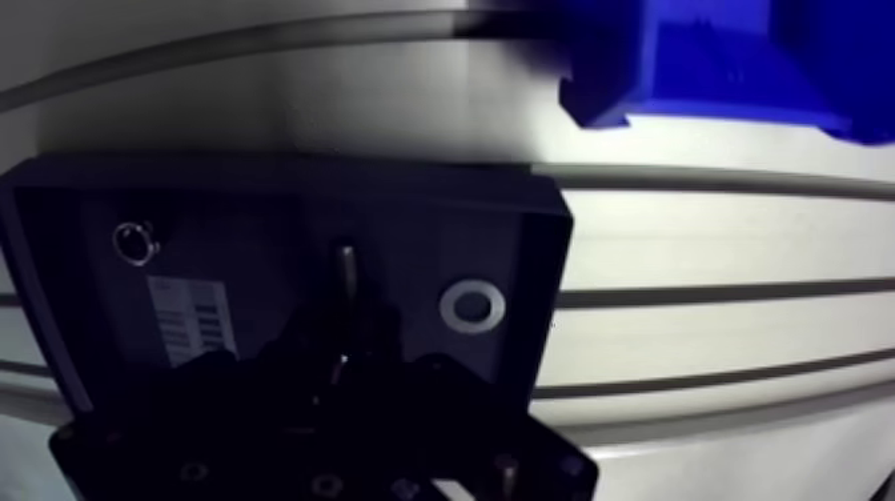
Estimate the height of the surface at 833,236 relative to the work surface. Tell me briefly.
Its height is 0 mm.
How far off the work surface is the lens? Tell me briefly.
It's 157 mm up.
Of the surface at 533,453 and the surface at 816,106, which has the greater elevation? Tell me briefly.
It's the surface at 533,453.
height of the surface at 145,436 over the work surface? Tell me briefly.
It's 93 mm up.
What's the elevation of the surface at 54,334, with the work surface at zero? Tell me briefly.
It's 29 mm up.
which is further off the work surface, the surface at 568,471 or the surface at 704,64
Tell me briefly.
The surface at 568,471 is higher.
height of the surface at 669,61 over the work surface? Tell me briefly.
Its height is 20 mm.
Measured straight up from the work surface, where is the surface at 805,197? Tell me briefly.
It's 0 mm up.
